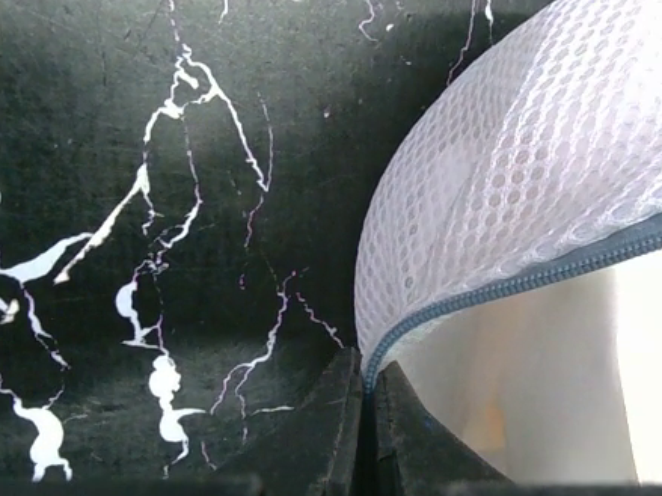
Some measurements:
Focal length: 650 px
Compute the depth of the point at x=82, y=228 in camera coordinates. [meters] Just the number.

0.167

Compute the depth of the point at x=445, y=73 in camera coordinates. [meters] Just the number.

0.193

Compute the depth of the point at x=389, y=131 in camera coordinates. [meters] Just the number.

0.191

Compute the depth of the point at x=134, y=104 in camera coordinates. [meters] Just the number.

0.163

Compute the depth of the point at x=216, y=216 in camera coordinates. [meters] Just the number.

0.179

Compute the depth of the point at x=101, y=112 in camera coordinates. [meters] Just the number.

0.161

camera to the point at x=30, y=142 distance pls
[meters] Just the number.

0.157

